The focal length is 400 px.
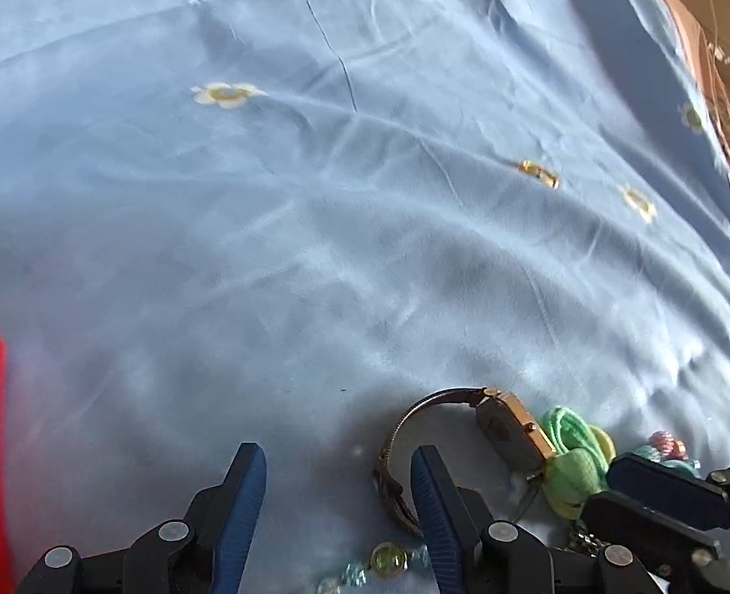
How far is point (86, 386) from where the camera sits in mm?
123

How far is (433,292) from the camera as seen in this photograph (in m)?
0.171

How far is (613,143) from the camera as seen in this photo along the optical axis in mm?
388

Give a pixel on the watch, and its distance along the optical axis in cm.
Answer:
(488, 427), 14.1 cm

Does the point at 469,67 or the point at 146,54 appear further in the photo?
the point at 469,67

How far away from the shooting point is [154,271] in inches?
5.96

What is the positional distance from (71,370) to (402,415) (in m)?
0.130

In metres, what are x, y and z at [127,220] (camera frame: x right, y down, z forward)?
(-0.106, -0.038, 0.158)

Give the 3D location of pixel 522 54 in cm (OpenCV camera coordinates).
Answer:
(17.2, -26.8, 35.7)

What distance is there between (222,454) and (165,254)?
8.7 cm

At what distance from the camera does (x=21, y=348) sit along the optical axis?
124 mm

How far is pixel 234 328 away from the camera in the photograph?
147 mm

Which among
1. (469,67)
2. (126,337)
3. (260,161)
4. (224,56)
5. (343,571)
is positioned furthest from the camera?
(469,67)

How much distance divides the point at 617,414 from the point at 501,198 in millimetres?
129

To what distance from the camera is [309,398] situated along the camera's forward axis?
138mm

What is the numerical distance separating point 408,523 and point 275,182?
0.155 meters

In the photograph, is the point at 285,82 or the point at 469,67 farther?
the point at 469,67

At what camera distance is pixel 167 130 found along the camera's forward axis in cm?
20.0
